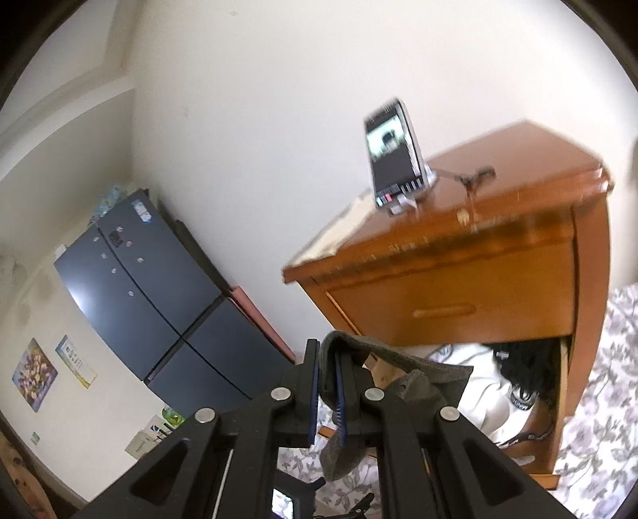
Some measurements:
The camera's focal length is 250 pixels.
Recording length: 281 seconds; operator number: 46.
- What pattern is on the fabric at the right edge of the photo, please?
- A grey floral pattern on white
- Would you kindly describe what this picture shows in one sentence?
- A tilted wide-angle view shows a black gripper in front of a wooden cabinet with an open drawer and a phone standing on top, with a dark fridge off to the left.
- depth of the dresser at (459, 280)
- roughly 264 mm
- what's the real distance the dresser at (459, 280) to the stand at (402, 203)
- roughly 114 mm
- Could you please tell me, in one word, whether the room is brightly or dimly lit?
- Brightly
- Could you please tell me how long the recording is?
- 281 seconds
